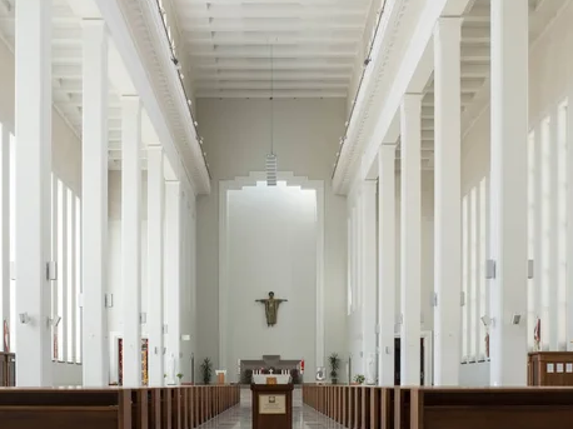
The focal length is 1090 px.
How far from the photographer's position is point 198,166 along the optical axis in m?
33.8

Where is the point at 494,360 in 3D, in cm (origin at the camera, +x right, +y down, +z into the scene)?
(243, 171, 1271)

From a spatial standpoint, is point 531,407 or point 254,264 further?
point 254,264

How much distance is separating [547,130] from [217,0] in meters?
8.89

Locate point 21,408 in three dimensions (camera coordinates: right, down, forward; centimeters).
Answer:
(-220, 161, 897)

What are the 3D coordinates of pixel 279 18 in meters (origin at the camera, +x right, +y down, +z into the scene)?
(-0.18, -5.12, 28.39)

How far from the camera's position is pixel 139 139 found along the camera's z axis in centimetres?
2113

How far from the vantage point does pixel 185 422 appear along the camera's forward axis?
16.4 metres

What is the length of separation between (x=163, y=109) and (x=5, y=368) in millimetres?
7746

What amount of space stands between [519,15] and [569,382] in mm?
9446

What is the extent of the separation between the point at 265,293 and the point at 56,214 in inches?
450

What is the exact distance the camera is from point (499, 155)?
1264 centimetres

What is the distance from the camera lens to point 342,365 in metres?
37.1

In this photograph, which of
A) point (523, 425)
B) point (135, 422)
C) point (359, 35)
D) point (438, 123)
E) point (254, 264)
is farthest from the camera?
point (254, 264)

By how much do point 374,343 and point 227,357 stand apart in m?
9.78

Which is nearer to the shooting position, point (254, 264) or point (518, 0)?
point (518, 0)

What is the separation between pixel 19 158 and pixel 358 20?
17.2 metres

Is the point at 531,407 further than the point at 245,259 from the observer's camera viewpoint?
No

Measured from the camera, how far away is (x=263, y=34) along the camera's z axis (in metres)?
29.6

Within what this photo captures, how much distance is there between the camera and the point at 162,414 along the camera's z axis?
13737mm

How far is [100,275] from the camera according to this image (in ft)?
54.1

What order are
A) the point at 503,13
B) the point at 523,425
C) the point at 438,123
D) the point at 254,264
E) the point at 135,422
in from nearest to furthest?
the point at 523,425
the point at 135,422
the point at 503,13
the point at 438,123
the point at 254,264

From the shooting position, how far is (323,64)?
3258 cm
